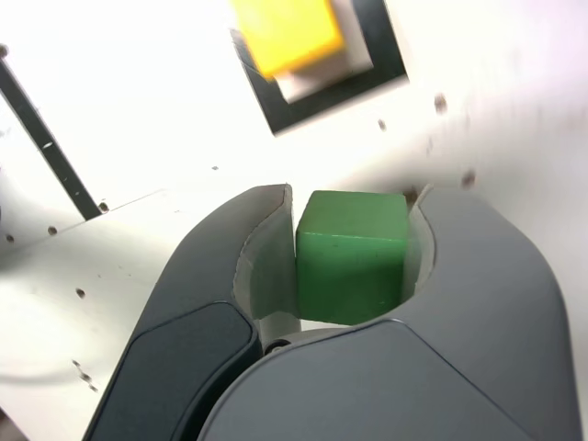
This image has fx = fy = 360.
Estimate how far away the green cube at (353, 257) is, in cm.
11.3
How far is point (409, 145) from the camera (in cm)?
24.5
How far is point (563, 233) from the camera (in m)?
0.249
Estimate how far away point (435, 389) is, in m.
0.052
